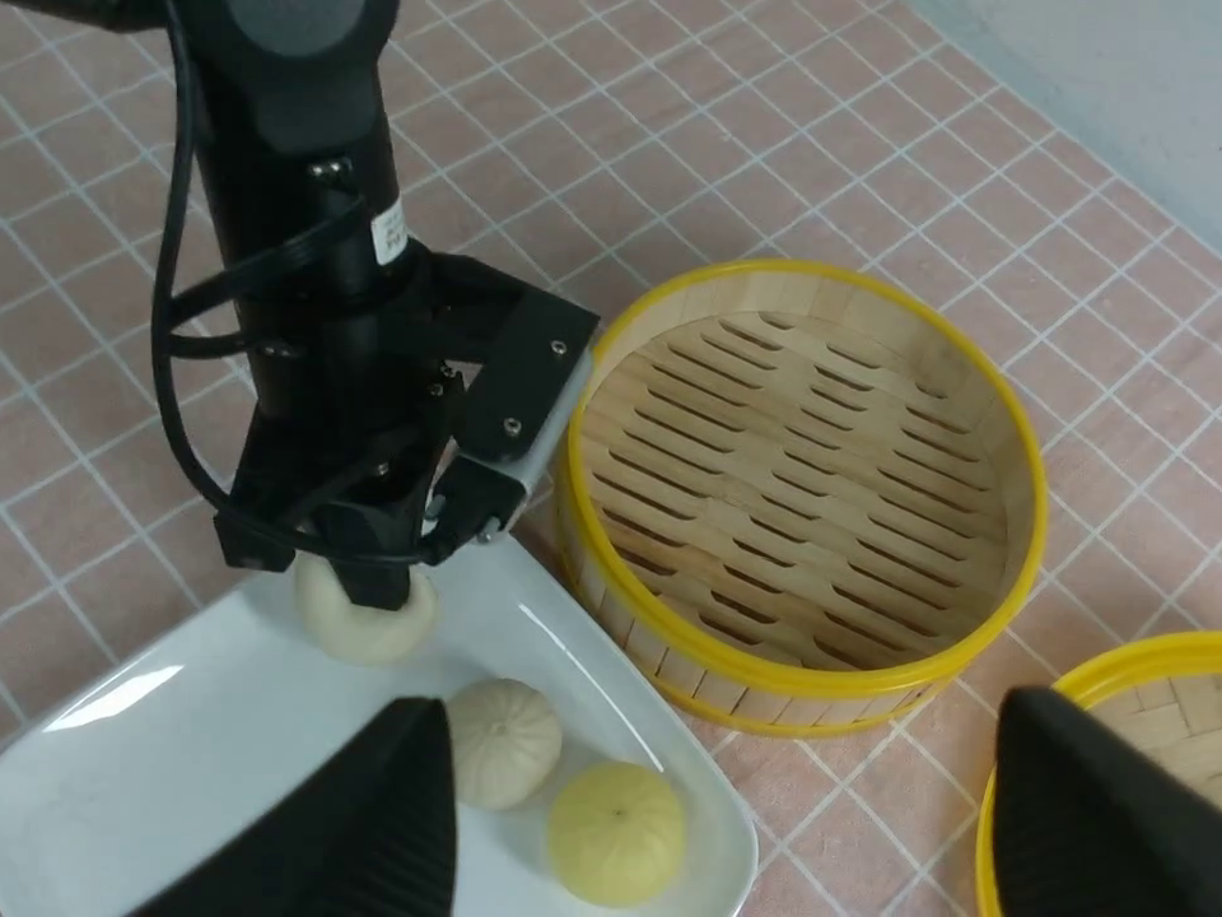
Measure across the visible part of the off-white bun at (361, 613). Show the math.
True size ≈ 5.7 cm
Opposite edges: (298, 605), (433, 622)
Size in the image = √((433 - 298)² + (622 - 605)²) = 136 px
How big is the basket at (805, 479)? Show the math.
True size ≈ 22.5 cm
Opposite edges: (626, 314), (958, 669)
Size in the image = √((958 - 626)² + (669 - 314)²) = 486 px
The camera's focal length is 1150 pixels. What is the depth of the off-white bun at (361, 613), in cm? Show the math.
Distance from the camera = focal length × true size / size in the image = 1150 × 5.7 / 136 = 48.2 cm
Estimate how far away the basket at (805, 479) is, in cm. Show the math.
Distance from the camera = focal length × true size / size in the image = 1150 × 22.5 / 486 = 53.2 cm
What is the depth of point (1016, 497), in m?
0.55
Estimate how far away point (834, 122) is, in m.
0.74
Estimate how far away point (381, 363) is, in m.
0.38
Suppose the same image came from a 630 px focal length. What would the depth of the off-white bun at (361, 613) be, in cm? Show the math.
Distance from the camera = focal length × true size / size in the image = 630 × 5.7 / 136 = 26.4 cm
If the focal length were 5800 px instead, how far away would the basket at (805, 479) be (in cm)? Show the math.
Distance from the camera = focal length × true size / size in the image = 5800 × 22.5 / 486 = 268.5 cm
